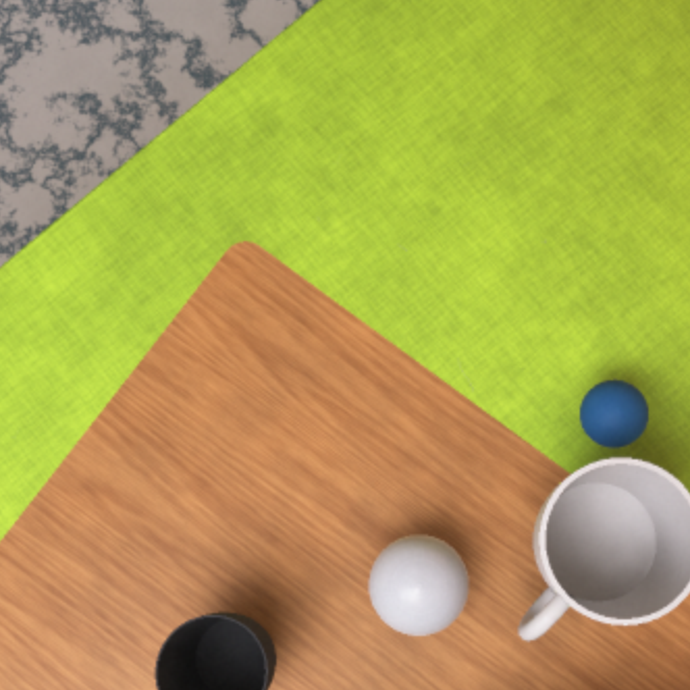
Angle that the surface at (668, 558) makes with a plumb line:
5°
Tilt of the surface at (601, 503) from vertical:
90°
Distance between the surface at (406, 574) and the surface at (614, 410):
5.9 inches
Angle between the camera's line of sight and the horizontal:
79°
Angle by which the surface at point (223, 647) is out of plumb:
90°
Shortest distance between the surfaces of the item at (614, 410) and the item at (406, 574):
4.1 inches
